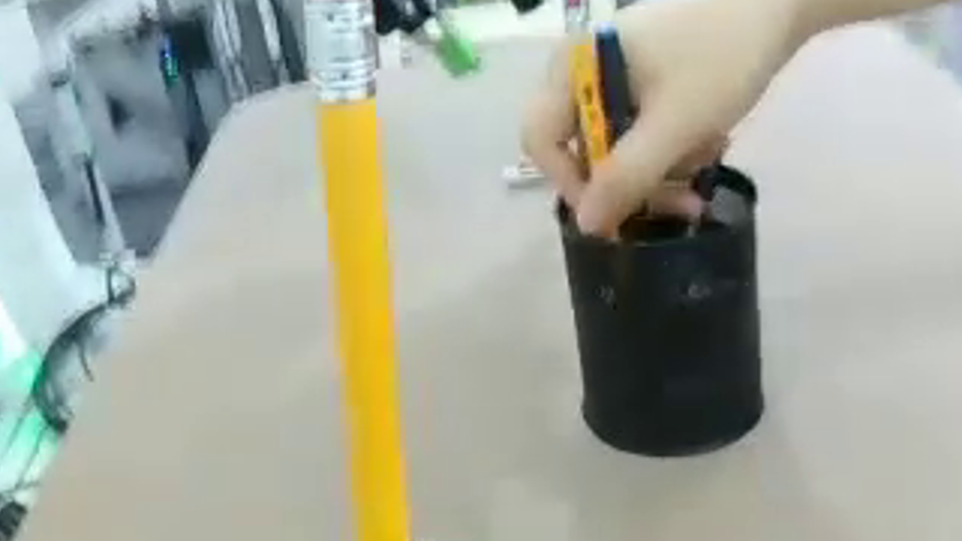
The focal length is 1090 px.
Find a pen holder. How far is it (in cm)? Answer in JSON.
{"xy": [659, 296], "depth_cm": 40.0}
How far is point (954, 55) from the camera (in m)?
2.68
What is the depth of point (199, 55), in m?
2.56
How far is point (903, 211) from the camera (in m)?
0.56
